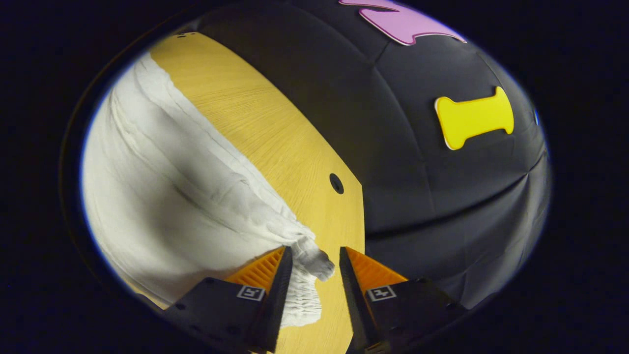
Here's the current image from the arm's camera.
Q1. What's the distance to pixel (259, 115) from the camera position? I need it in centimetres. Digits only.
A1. 24.6

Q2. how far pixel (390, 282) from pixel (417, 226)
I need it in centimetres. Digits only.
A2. 52.2

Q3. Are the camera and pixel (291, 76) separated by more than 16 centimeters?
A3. yep

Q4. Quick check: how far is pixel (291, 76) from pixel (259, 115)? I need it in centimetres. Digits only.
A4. 19.4

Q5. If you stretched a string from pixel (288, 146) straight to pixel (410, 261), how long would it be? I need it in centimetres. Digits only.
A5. 58.7

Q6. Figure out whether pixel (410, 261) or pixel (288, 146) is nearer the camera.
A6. pixel (288, 146)

